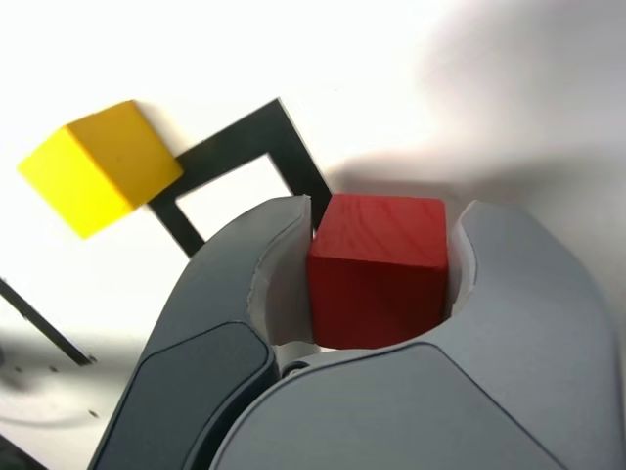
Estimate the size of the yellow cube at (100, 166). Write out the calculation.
Real span ≈ 5.4 cm
Edge pixels: (50, 203), (152, 129)
Apparent span = √((152 - 50)² + (203 - 129)²) = 126 px
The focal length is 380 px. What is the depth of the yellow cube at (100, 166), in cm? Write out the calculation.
Distance from the camera = focal length · real span / apparent span = 380 · 5.4 / 126 = 16.3 cm
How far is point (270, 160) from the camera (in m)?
0.172
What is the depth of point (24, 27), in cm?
16.7
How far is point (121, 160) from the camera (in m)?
0.158
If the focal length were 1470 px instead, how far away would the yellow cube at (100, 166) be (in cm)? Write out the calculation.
Distance from the camera = focal length · real span / apparent span = 1470 · 5.4 / 126 = 63.0 cm
